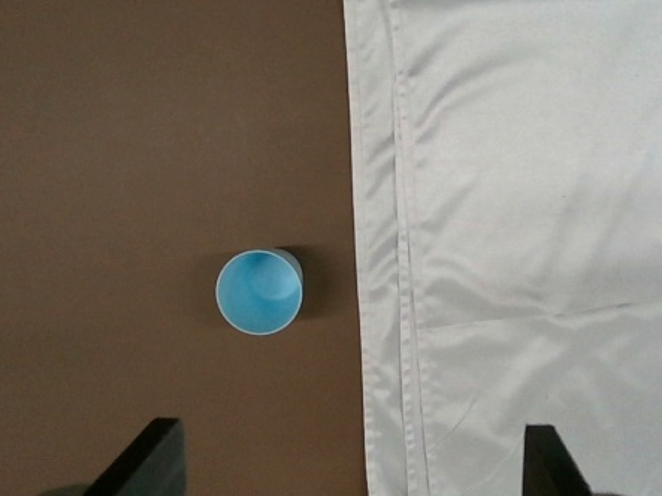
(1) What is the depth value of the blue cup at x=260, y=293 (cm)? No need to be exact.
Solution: around 60 centimetres
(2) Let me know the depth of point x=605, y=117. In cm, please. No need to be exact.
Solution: around 55 centimetres
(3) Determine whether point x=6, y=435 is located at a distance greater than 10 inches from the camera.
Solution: yes
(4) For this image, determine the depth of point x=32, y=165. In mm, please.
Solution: around 607 millimetres
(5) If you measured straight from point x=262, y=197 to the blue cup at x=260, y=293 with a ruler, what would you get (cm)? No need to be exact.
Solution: around 10 centimetres
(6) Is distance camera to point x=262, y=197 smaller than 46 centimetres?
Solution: no
